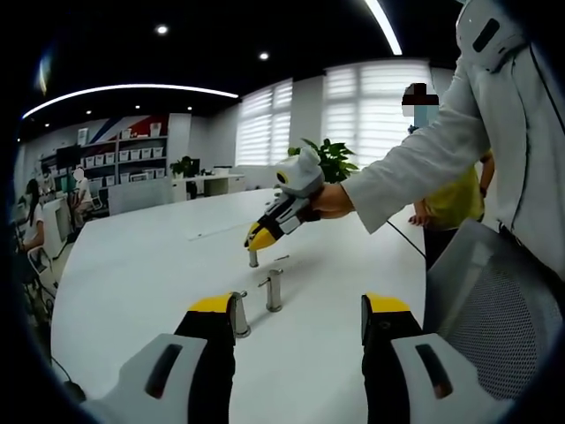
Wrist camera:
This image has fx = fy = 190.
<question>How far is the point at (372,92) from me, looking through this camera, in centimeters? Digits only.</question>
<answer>204.9</answer>
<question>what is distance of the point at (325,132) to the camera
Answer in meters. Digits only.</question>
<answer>2.640</answer>
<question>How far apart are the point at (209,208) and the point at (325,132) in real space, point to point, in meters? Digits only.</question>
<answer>2.363</answer>
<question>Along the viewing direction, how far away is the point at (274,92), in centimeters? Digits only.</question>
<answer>317.2</answer>
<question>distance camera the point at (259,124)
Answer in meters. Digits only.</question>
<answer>3.536</answer>
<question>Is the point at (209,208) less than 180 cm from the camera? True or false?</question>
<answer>True.</answer>
